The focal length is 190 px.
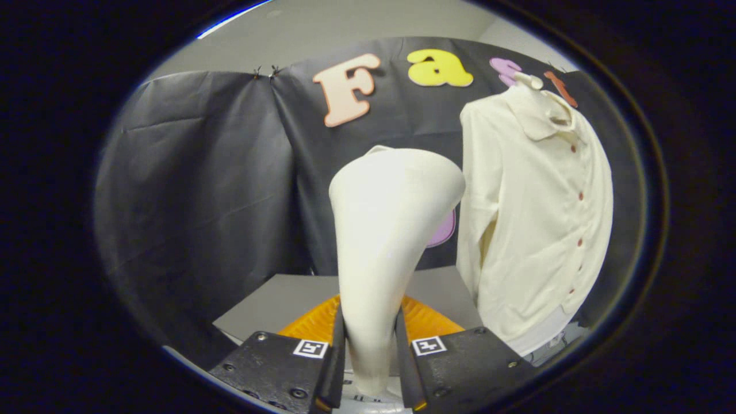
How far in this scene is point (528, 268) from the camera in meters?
0.23

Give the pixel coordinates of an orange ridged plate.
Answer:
[422,321]

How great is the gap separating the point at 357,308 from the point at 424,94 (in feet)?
2.28

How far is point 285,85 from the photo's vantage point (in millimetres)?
541

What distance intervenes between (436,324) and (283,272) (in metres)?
0.64

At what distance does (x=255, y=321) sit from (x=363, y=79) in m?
0.88

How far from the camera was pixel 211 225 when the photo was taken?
43.0 centimetres

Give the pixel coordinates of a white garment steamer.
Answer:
[386,230]

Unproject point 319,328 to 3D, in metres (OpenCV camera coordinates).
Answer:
(-0.029, 0.071, 0.081)

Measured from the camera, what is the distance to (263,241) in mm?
552

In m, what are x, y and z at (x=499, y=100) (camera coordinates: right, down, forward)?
(0.233, -0.237, 0.218)

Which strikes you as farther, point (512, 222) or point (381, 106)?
point (381, 106)

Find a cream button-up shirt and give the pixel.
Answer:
(535,213)

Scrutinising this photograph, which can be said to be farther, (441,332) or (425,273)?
(425,273)

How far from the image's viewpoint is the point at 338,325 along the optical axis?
3.43 inches

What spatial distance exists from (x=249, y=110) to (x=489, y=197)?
810 mm

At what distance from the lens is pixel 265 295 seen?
1.279ft

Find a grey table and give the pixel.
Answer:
(287,299)

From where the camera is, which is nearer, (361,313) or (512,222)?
(361,313)

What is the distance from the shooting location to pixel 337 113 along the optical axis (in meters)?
0.56

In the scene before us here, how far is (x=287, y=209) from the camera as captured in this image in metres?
0.60
